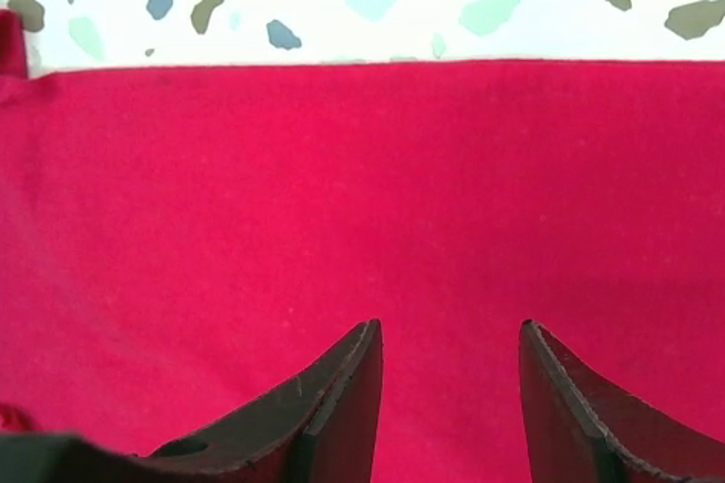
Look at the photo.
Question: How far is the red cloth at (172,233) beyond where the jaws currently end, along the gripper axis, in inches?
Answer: 3.4

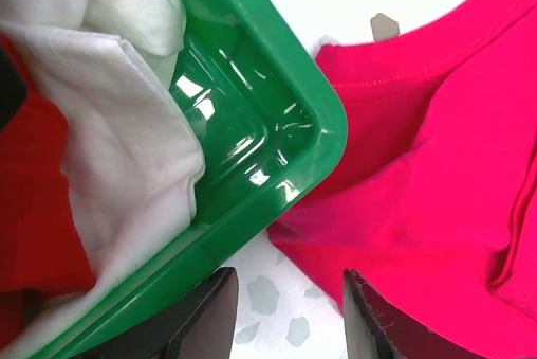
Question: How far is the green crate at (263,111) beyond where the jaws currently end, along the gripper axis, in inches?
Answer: 2.4

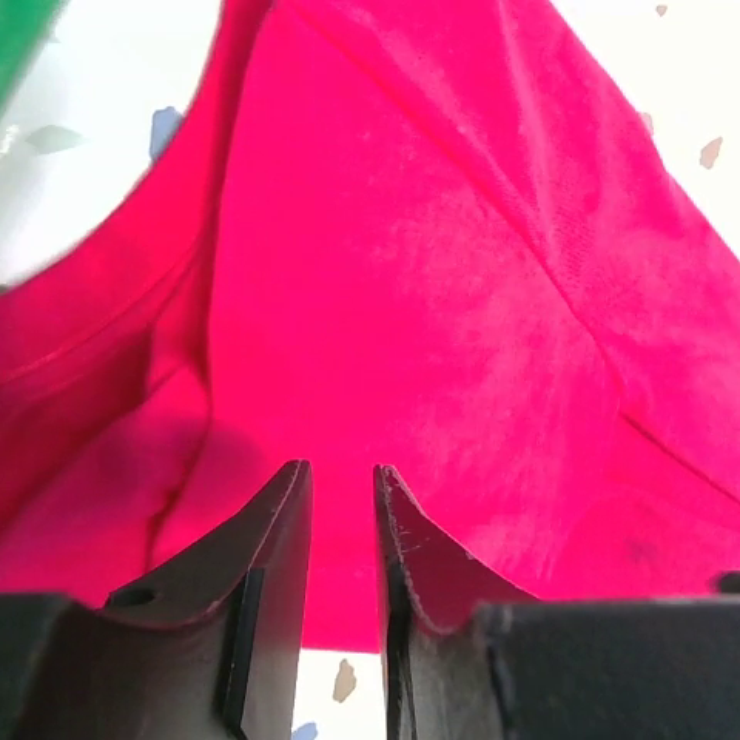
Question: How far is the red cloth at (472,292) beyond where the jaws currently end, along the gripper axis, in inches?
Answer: 3.4

